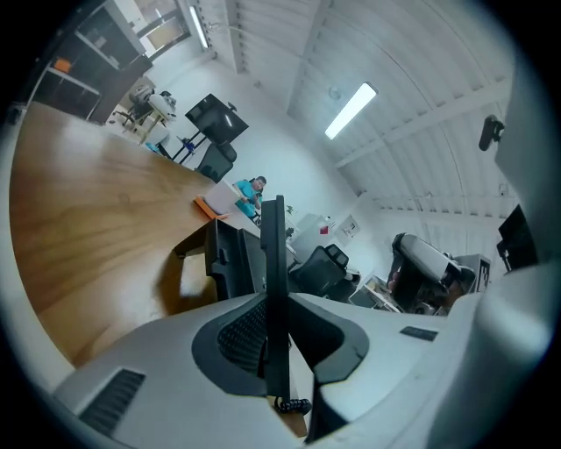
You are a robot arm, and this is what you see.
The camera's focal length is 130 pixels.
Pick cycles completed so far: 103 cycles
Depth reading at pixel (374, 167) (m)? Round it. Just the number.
2.2
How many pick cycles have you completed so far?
I have completed 103 pick cycles so far.
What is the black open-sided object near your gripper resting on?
It is resting on the wooden tabletop.
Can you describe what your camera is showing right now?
I see a tilted fisheye view of a bright office or workshop with a wooden tabletop, a person in a teal top, black office chairs, a screen on a stand and a white ceiling with long lights, with my gripper in the foreground.
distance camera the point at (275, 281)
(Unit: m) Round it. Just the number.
0.1
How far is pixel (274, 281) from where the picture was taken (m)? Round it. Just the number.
0.1
